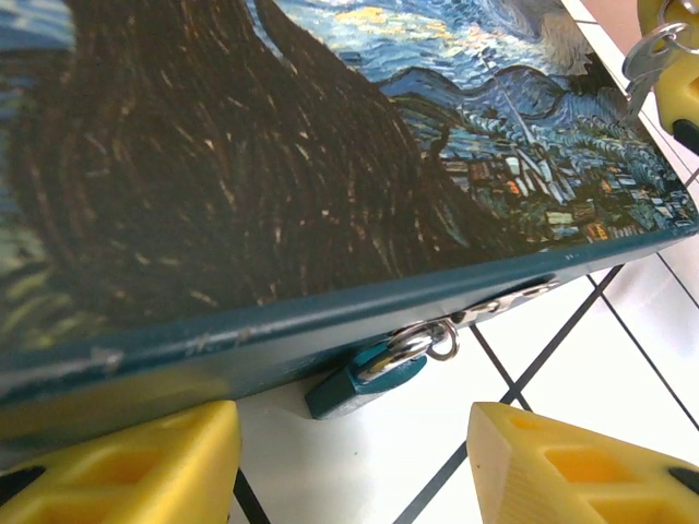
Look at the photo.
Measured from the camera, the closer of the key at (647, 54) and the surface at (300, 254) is the surface at (300, 254).
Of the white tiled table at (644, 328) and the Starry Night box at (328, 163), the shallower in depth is the Starry Night box.
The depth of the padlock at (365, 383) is 10 centimeters.
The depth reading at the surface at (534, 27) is 11 centimeters.
